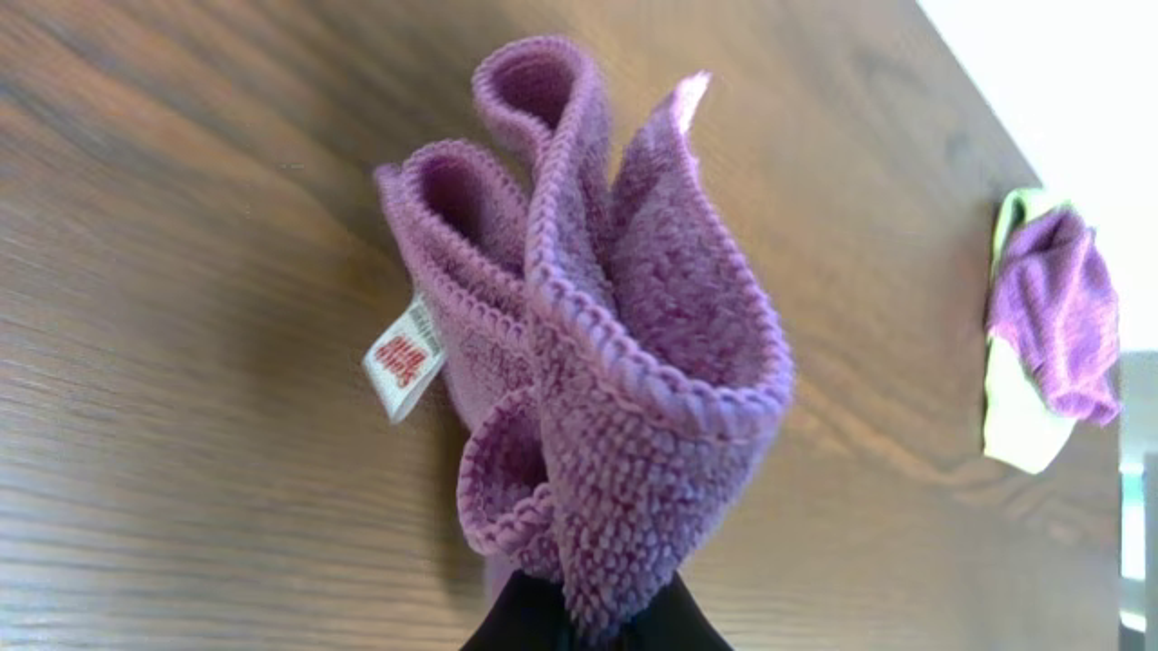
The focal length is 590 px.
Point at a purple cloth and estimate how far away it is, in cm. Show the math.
Position in the image: (1055, 299)
Endpoints: (1052, 214), (1055, 411)
Apparent span = √((1055 - 1052)² + (411 - 214)²) = 197 px
Actual span ≈ 17.0 cm
Distance = focal length · actual span / apparent span = 590 · 17.0 / 197 = 50.9 cm
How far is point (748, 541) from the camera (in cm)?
28.0
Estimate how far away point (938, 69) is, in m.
0.450
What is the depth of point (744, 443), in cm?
6.5
